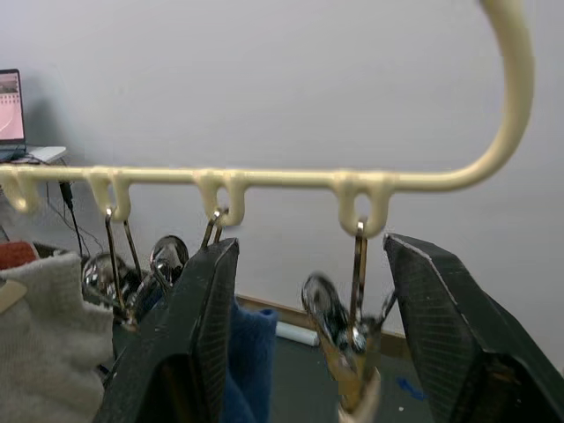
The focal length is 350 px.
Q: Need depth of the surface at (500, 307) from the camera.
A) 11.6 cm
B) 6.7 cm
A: B) 6.7 cm
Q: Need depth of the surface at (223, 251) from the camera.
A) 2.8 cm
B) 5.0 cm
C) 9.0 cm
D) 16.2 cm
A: C) 9.0 cm
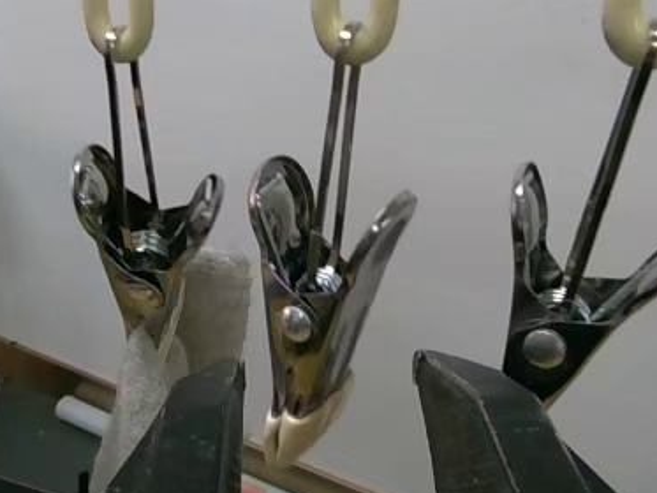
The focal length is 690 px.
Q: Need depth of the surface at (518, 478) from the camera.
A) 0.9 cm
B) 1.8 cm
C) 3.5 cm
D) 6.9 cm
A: D) 6.9 cm
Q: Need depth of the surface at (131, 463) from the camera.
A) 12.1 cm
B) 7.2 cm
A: B) 7.2 cm
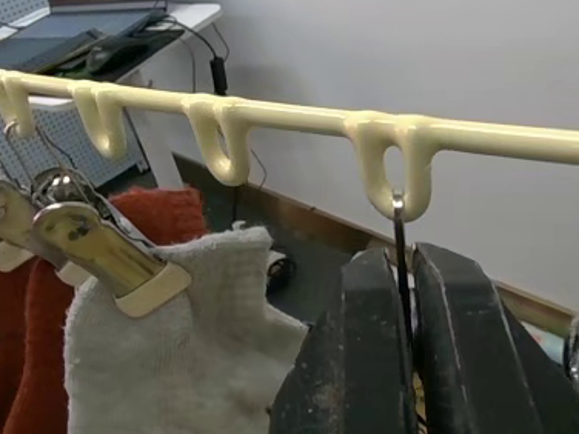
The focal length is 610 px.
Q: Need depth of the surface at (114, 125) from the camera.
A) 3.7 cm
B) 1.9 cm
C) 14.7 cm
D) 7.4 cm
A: C) 14.7 cm
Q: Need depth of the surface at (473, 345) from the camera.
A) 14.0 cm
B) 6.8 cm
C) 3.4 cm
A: B) 6.8 cm
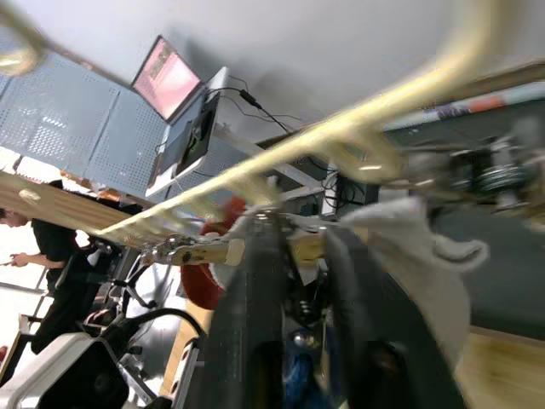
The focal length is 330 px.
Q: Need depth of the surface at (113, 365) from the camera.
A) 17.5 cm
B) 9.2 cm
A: A) 17.5 cm
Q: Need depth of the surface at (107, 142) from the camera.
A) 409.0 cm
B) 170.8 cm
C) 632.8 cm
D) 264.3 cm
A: B) 170.8 cm
